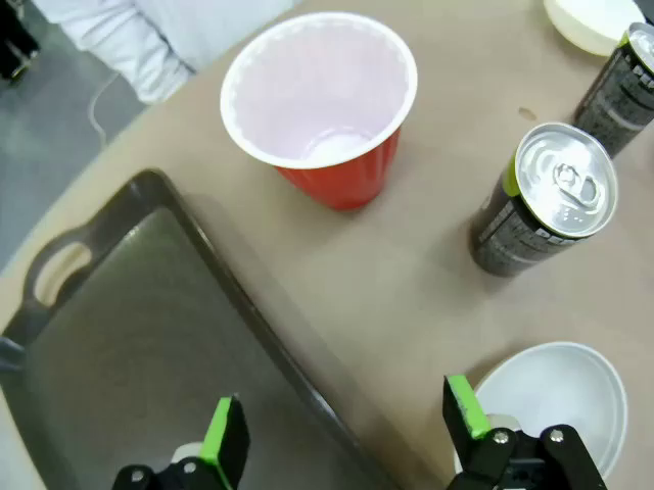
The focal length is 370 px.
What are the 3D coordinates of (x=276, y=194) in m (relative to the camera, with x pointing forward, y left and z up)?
(0.272, 0.032, 0.043)

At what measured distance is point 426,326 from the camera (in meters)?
0.23

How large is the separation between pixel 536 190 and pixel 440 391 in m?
0.14

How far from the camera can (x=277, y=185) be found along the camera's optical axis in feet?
0.90

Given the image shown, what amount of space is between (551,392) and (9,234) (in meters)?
1.80

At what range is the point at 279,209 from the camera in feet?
0.88

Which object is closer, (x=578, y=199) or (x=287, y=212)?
(x=578, y=199)

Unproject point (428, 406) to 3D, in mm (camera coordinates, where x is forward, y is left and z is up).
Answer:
(213, -68, -97)

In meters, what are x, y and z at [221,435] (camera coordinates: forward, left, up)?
(0.103, 0.030, -0.056)

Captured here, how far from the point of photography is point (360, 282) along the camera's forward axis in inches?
9.51

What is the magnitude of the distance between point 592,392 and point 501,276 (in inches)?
3.97

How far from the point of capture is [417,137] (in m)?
0.25

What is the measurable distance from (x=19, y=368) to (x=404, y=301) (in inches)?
13.57

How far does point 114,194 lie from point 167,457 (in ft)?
0.68

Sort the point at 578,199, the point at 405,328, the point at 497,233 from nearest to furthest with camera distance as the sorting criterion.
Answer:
the point at 578,199
the point at 497,233
the point at 405,328

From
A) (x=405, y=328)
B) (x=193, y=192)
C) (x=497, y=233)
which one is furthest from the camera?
(x=193, y=192)

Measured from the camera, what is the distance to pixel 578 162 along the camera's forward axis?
0.426 ft

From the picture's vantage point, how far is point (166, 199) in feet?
0.85

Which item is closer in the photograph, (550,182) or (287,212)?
(550,182)

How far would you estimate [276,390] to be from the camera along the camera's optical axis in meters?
0.22

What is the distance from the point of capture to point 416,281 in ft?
0.77

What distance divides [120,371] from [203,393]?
74 mm

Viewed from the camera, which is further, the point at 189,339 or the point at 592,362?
the point at 189,339
